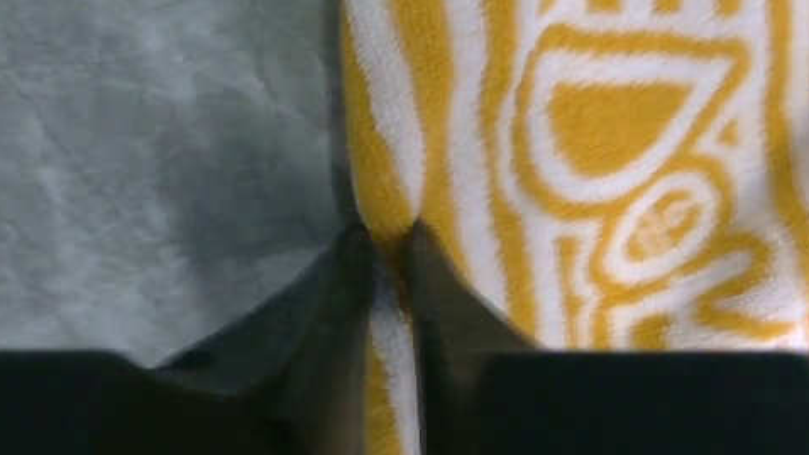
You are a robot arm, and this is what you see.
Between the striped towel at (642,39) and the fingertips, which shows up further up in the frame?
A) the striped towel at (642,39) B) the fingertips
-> A)
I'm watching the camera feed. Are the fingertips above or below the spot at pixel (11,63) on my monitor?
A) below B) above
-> A)
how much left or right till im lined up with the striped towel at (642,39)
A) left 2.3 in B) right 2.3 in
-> B)
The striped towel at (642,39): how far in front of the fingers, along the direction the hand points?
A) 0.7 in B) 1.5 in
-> B)
